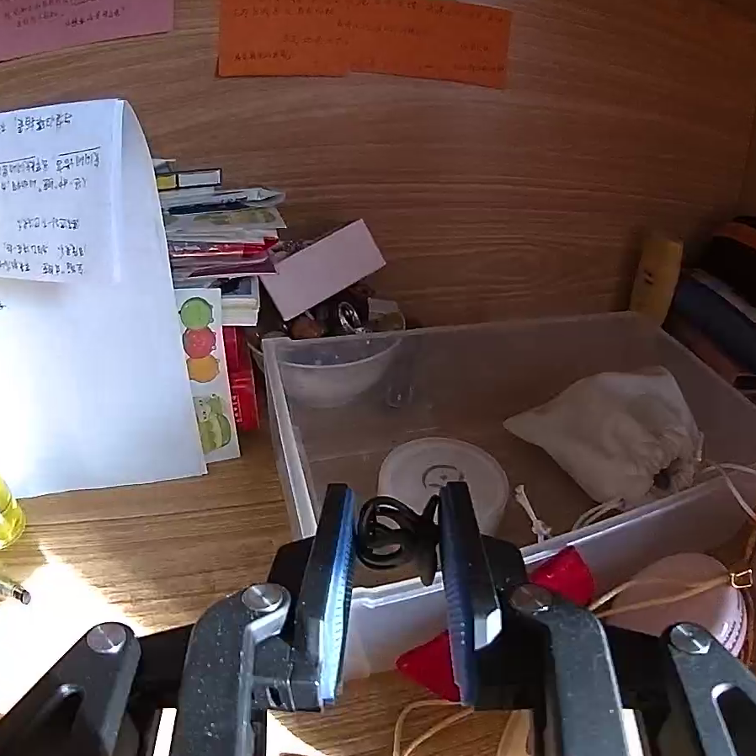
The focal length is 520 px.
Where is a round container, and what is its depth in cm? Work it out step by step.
Pixel: (411, 476)
Edges: (385, 458), (507, 498)
Size in the image = √((507 - 385)² + (498 - 458)²) = 128 px
Physical size ≈ 6.4 cm
Distance = focal length × physical size / size in the image = 520 × 6.4 / 128 = 26.0 cm
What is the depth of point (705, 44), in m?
0.359
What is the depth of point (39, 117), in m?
0.133
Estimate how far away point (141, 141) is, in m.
0.165
